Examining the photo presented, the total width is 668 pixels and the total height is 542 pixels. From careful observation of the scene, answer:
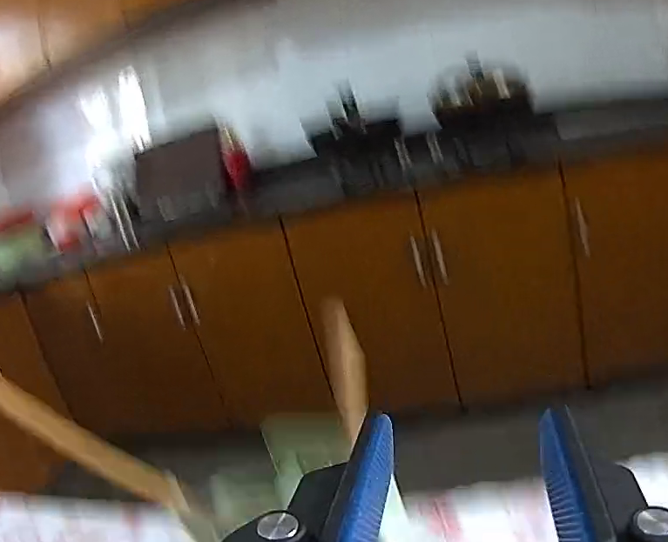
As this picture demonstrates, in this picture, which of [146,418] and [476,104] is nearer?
[476,104]

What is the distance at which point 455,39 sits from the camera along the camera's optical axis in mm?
1755

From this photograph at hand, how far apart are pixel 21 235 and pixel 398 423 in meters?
1.85

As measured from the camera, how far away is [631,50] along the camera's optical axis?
1598 millimetres

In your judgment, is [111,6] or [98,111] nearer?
[111,6]

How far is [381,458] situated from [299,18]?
79.59 inches

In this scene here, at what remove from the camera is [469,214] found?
1.36m

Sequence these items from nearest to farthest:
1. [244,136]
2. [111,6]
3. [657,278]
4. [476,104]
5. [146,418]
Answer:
[657,278]
[476,104]
[111,6]
[146,418]
[244,136]

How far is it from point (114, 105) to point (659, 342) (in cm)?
229.5

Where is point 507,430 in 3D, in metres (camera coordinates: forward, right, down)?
(1.481, 0.499, 0.474)

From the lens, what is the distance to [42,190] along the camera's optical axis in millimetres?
2397

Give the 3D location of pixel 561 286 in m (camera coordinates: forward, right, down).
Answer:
(1.363, 0.611, 0.041)

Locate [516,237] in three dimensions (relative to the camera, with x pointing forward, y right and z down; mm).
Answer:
(1352, 477, -89)

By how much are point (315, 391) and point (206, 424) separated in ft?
1.49

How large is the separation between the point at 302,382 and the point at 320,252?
1.386ft

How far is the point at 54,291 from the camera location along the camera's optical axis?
1.79 metres

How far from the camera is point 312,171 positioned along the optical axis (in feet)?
6.36

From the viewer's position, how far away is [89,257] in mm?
1741

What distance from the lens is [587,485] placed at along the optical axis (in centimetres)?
8.0

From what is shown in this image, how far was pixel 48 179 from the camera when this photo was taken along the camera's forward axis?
93.20 inches

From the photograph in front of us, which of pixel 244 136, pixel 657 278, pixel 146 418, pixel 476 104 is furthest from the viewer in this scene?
pixel 244 136

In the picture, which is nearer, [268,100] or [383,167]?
[383,167]

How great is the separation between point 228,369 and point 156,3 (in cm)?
122.9
